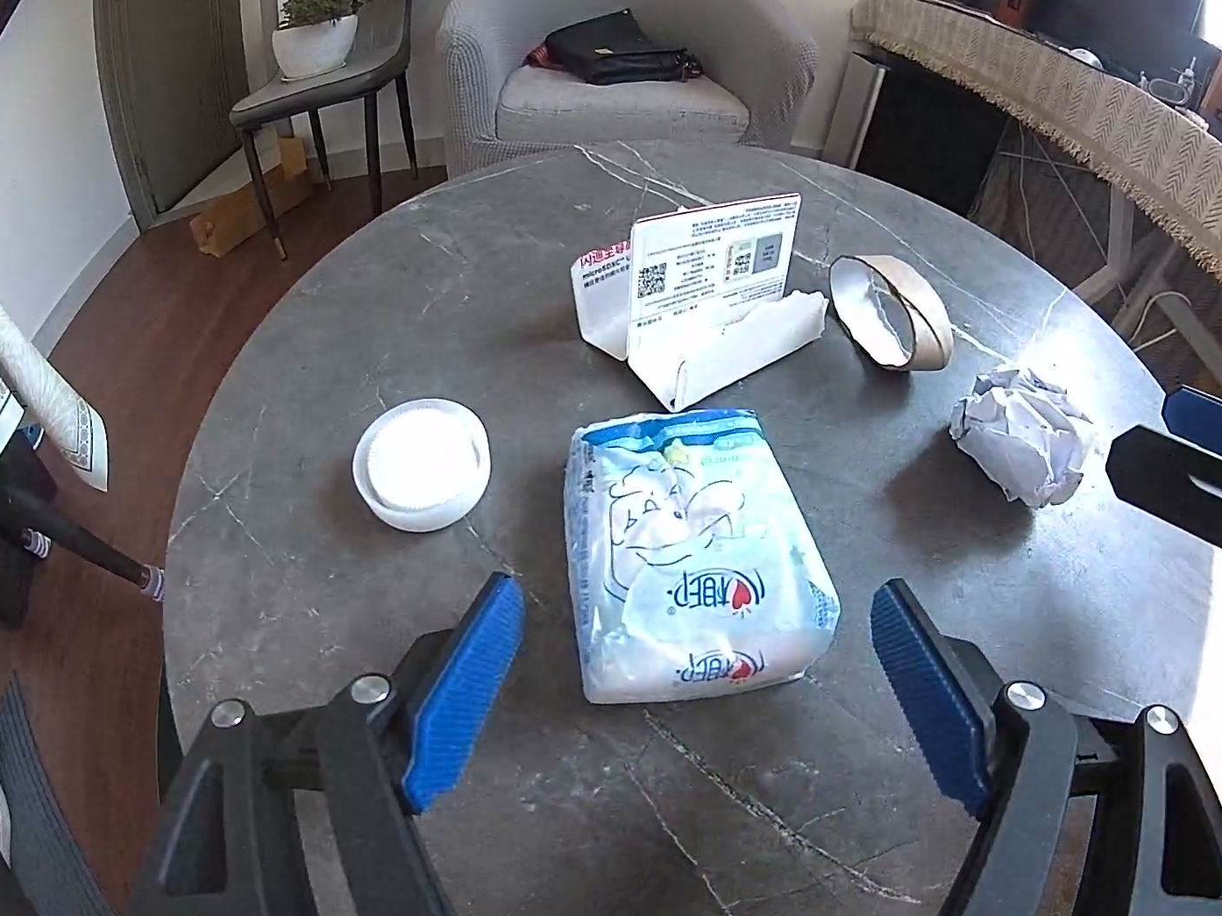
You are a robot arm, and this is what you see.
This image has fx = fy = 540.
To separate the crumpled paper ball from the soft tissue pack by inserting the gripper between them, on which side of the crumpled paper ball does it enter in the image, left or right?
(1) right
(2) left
2
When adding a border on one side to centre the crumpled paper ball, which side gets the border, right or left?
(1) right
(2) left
1
